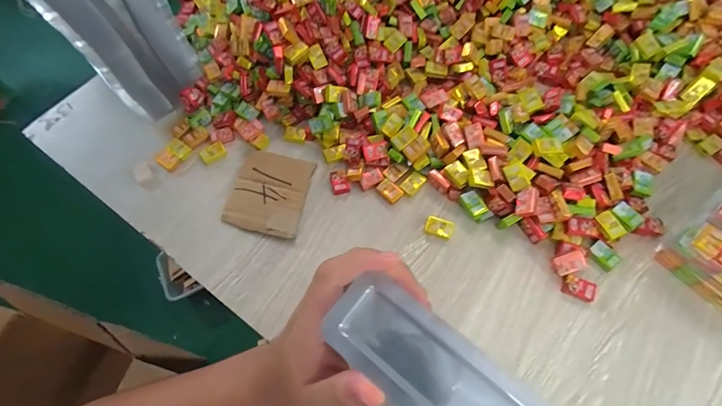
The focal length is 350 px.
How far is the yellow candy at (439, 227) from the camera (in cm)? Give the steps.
Edge pixels: (425, 222), (453, 231)
Actual size ≈ 2.9 cm
Apparent size = sqrt((453 - 425)^2 + (231 - 222)^2) = 29 px
Distance = focal length * actual size / apparent size = 350 * 2.9 / 29 = 35.0 cm
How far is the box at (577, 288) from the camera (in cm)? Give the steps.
Edge pixels: (562, 280), (596, 294)
Actual size ≈ 3.3 cm
Apparent size = sqrt((596 - 562)^2 + (294 - 280)^2) = 37 px
Distance = focal length * actual size / apparent size = 350 * 3.3 / 37 = 31.2 cm
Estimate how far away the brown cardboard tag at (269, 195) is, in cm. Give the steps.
Edge pixels: (280, 154), (257, 232)
Actual size ≈ 8.7 cm
Apparent size = sqrt((280 - 257)^2 + (232 - 154)^2) = 81 px
Distance = focal length * actual size / apparent size = 350 * 8.7 / 81 = 37.6 cm
